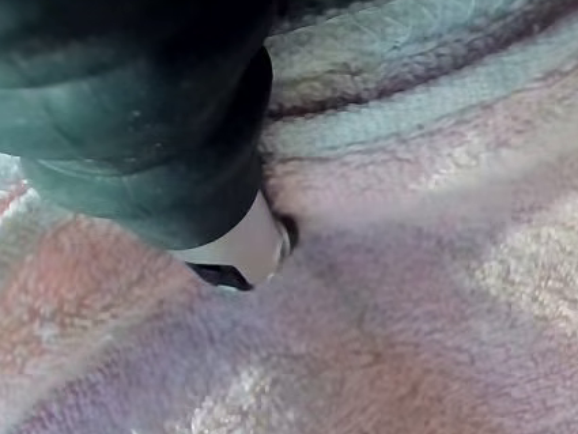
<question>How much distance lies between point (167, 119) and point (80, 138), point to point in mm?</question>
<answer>14</answer>
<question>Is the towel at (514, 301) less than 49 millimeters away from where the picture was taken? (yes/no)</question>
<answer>No</answer>
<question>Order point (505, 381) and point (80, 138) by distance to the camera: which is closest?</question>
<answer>point (80, 138)</answer>
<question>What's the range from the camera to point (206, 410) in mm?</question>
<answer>113</answer>
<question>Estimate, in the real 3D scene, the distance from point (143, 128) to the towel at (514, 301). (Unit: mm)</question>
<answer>105</answer>
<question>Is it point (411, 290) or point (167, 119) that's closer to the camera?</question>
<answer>point (167, 119)</answer>
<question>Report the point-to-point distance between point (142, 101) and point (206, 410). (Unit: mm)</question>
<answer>83</answer>
